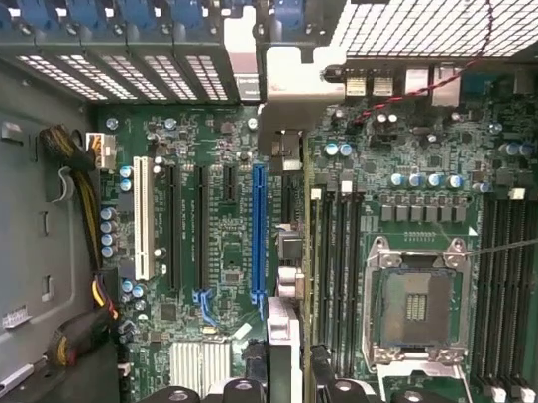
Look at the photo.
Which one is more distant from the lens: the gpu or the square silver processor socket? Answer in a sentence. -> Ranking the gpu and the square silver processor socket by depth, the farther comes out as the square silver processor socket.
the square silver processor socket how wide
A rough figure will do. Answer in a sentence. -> The square silver processor socket has a width of 8 cm.
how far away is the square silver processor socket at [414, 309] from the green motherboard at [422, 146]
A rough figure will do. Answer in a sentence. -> As the crow flies, the green motherboard to the square silver processor socket is 12 cm.
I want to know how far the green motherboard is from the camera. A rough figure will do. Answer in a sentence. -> The distance between the lens and the green motherboard is 27 cm.
